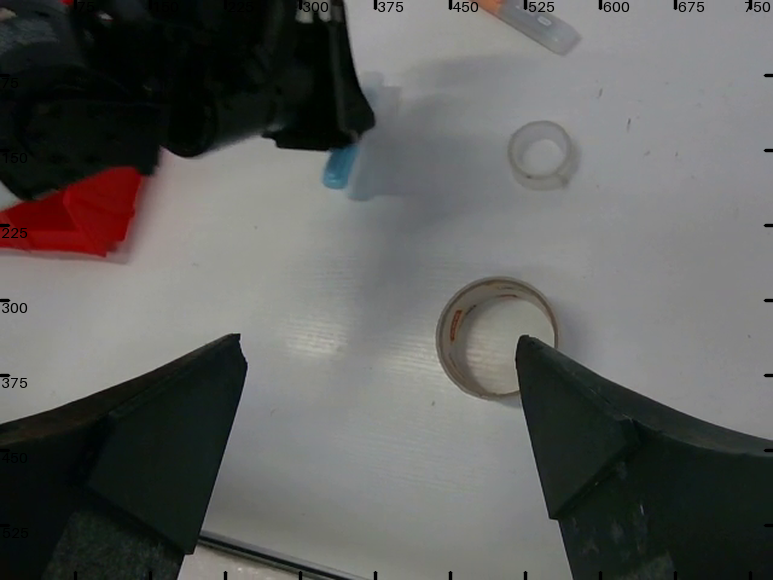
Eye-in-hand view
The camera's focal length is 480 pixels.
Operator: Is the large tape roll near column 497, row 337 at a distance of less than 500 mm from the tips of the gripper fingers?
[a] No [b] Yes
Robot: b
